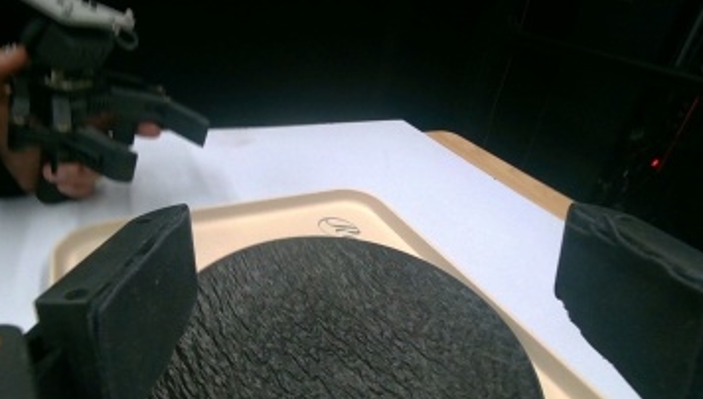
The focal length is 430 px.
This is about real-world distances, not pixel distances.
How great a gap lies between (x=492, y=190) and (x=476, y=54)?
1.05 m

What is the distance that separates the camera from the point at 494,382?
0.23 meters

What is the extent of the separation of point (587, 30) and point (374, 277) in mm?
1422

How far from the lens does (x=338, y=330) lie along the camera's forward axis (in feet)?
0.84

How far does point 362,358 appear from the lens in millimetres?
242

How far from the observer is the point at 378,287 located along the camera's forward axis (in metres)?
0.29

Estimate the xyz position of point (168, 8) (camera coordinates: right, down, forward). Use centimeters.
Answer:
(-31.6, -33.0, 72.7)

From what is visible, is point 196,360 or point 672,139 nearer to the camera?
point 196,360

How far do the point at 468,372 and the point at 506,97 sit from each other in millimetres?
1371

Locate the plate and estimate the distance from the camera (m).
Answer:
[334,346], 0.245 m

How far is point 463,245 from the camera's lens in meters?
0.39

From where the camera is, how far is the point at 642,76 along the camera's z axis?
3.505ft

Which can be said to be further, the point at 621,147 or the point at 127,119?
the point at 621,147

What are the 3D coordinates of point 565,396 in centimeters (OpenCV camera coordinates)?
(12.7, 11.6, 25.7)

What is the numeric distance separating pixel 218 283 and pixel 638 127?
183.9 centimetres

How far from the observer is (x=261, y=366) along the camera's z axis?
22.3 centimetres

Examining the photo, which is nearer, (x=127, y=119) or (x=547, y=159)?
(x=127, y=119)

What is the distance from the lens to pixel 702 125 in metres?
1.57
